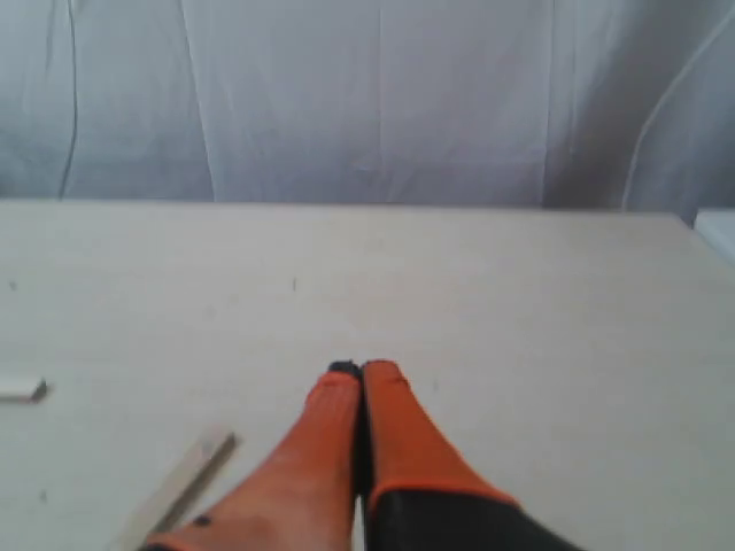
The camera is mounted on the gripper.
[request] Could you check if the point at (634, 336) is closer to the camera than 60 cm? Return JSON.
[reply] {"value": true}
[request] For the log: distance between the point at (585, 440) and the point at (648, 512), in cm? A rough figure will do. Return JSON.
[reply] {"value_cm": 6}
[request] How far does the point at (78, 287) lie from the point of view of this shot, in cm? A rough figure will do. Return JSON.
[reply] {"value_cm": 54}
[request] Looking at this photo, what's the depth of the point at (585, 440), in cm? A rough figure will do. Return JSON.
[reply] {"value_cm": 38}
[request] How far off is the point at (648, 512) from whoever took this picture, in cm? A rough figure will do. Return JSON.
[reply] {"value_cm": 33}
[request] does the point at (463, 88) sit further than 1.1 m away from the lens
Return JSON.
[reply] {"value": false}
